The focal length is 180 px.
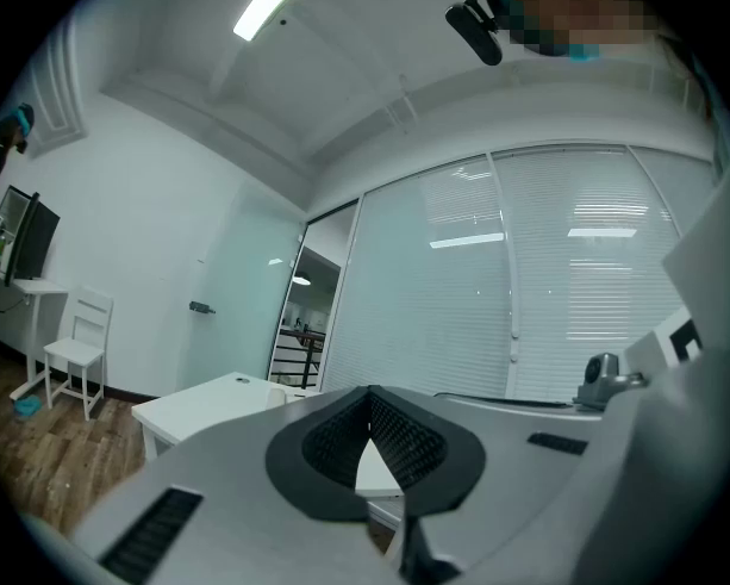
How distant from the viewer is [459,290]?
84.2cm

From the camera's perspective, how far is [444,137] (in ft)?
3.841

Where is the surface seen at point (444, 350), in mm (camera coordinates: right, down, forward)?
(383, 281, 797)

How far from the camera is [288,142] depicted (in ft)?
6.378

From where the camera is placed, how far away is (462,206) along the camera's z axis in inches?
37.22

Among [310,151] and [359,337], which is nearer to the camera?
[359,337]

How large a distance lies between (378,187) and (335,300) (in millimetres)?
1062

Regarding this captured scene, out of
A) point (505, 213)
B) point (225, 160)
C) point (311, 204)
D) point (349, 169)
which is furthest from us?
point (311, 204)

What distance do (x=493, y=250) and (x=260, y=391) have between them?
4.125 feet

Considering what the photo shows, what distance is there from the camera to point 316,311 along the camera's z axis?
14.213 feet

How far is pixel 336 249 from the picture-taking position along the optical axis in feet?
9.257

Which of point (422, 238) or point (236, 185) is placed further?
point (236, 185)

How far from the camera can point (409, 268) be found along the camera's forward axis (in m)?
1.052

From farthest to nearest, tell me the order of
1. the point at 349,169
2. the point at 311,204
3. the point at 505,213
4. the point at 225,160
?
the point at 311,204, the point at 349,169, the point at 225,160, the point at 505,213

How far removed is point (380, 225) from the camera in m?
1.311

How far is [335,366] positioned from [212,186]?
6.499ft

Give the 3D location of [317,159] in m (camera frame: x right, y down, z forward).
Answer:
(-0.713, -2.010, 2.281)

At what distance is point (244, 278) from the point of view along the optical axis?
1551mm

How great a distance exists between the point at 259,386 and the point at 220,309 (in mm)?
1131

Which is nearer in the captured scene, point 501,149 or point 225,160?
point 501,149

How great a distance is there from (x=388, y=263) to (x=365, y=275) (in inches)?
7.66

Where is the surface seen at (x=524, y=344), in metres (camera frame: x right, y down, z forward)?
(0.687, 0.226, 0.606)

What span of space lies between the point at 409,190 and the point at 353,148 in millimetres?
1553
